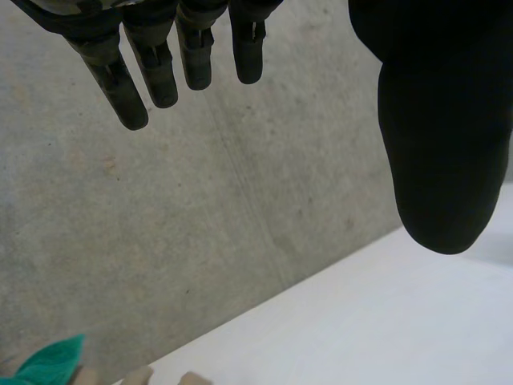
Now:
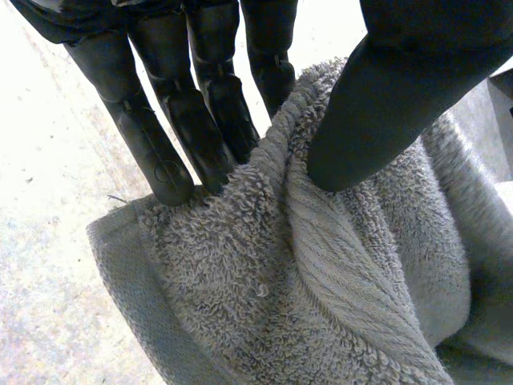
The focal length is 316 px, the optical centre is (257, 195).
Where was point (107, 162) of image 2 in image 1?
[211, 102]
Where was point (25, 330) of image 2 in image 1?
[133, 234]
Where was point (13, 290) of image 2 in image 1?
[128, 200]
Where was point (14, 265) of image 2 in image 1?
[131, 179]
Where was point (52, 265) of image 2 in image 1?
[158, 185]
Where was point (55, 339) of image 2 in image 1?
[154, 247]
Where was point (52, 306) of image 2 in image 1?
[155, 219]
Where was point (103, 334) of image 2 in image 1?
[191, 253]
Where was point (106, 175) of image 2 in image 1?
[209, 114]
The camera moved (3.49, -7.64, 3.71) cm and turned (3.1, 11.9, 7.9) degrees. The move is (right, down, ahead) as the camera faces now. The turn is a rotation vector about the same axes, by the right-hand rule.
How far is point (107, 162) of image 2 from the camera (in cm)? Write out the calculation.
Match in image 1: (211, 102)
Lens distortion: small
Without the rotation = (211, 102) rotated by (-3.1, -11.9, -7.9) degrees = (130, 128)
Disparity in y = 128 - 162 = -34 px
Pixels from centre = 128 - 195 = -67 px
Depth = (focal length × move down - pixels from centre × move ahead) / disparity = (316 × (-7.64) - (-67) × 3.71) / (-34) = (-2414.24 - (-248.57)) / (-34) = -2165.67 / (-34) = 63.7 cm
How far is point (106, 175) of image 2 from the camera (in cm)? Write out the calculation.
Match in image 1: (209, 114)
Lens distortion: small
Without the rotation = (209, 114) rotated by (-3.1, -11.9, -7.9) degrees = (130, 140)
Disparity in y = 140 - 175 = -35 px
Pixels from centre = 140 - 195 = -55 px
Depth = (focal length × move down - pixels from centre × move ahead) / disparity = (316 × (-7.64) - (-55) × 3.71) / (-35) = (-2414.24 - (-204.05)) / (-35) = -2210.19 / (-35) = 63.1 cm
